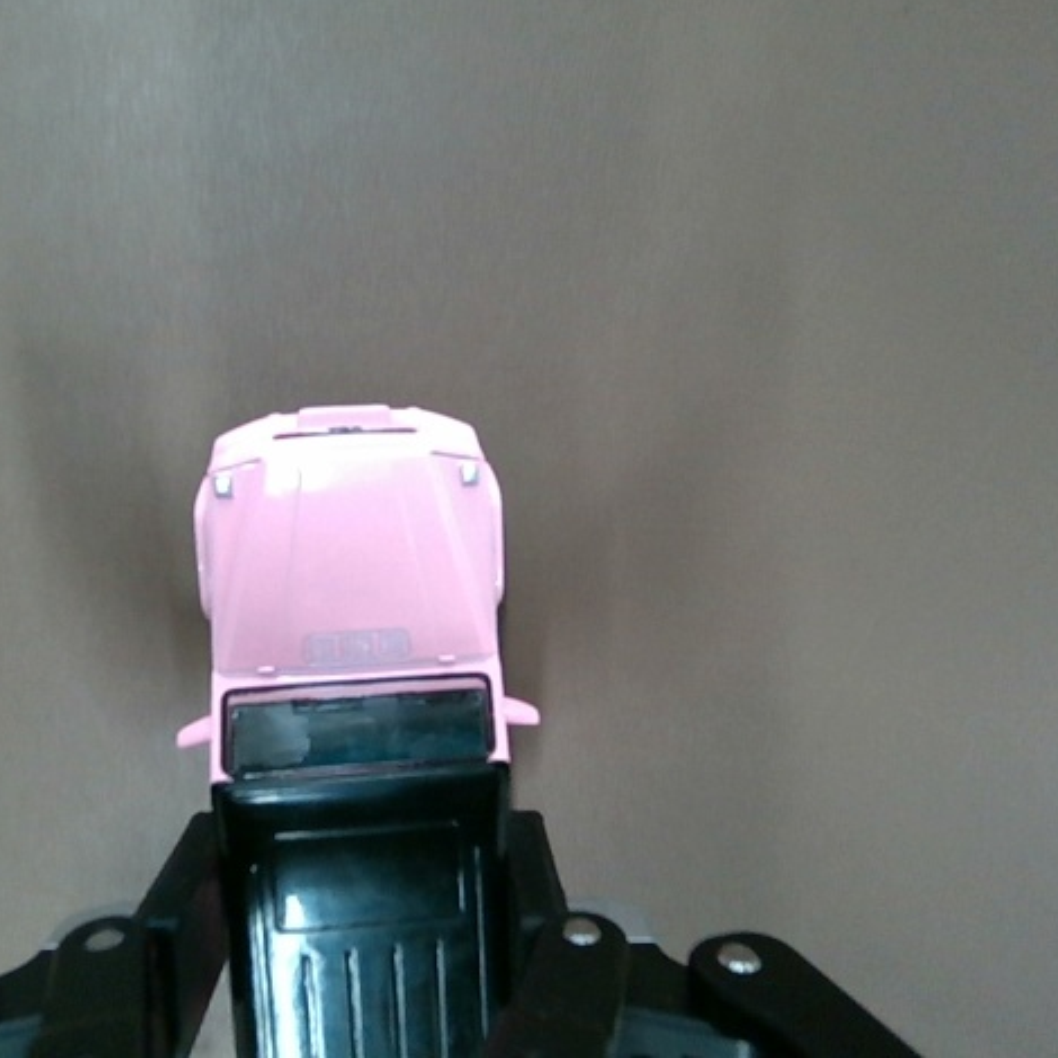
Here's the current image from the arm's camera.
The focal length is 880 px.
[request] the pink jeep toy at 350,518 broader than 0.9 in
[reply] Yes
